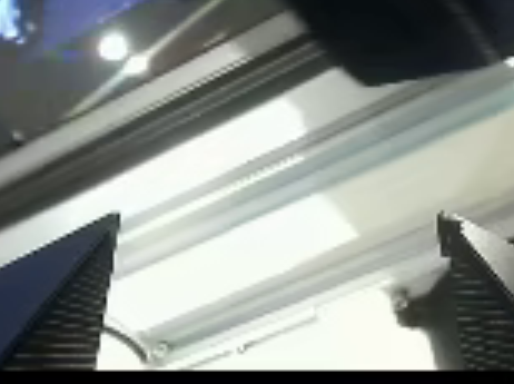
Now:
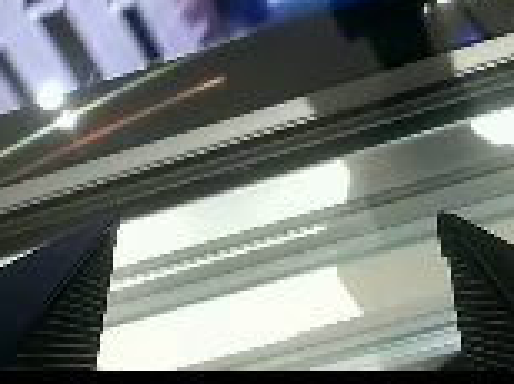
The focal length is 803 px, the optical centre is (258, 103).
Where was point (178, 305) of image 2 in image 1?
[183, 247]
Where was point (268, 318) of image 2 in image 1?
[273, 247]
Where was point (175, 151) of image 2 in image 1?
[136, 103]
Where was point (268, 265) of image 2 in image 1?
[259, 197]
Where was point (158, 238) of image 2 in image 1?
[145, 187]
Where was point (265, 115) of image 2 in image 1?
[213, 53]
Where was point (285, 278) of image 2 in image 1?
[279, 207]
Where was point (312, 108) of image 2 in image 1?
[258, 39]
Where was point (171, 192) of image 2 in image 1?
[144, 142]
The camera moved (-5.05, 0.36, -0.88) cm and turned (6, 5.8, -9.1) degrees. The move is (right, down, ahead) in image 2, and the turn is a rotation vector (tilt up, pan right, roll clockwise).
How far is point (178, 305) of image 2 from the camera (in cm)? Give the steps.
Match in image 1: (183, 247)
Lens distortion: small
With the camera's turn undone = (183, 247) rotated by (-6, -5.8, 9.1) degrees = (68, 318)
Disparity in x = 68 - 178 = -110 px
Pixels from centre = 68 - 258 = -190 px
Depth = (focal length * move right - pixels from centre * move ahead) / disparity = (803 * (-5.05) - (-190) * (-0.88)) / (-110) = (-4055.15 - 167.2) / (-110) = -4222.35 / (-110) = 38.4 cm
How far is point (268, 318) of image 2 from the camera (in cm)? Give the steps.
Match in image 1: (273, 247)
Lens distortion: small
With the camera's turn undone = (273, 247) rotated by (-6, -5.8, 9.1) degrees = (161, 330)
Disparity in x = 161 - 268 = -107 px
Pixels from centre = 161 - 258 = -97 px
Depth = (focal length * move right - pixels from centre * move ahead) / disparity = (803 * (-5.05) - (-97) * (-0.88)) / (-107) = (-4055.15 - 85.36) / (-107) = -4140.51 / (-107) = 38.7 cm
